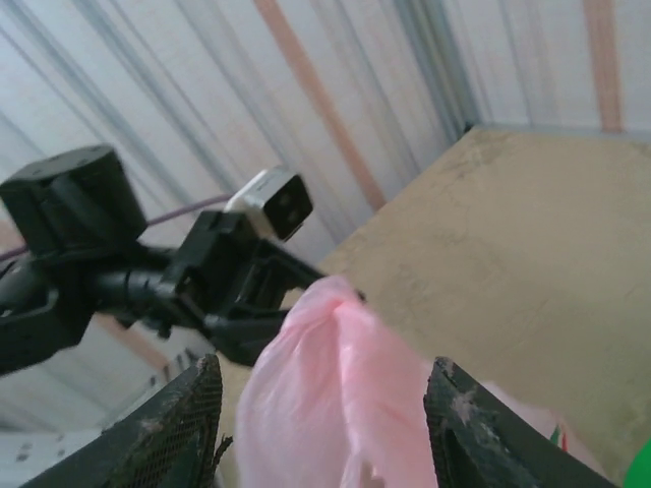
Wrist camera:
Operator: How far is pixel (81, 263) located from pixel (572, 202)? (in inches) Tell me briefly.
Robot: Roughly 22.2 inches in a straight line.
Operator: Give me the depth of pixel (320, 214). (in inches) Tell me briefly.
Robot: It's 31.1 inches away.
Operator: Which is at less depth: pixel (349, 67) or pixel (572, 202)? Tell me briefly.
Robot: Pixel (572, 202), it seems.
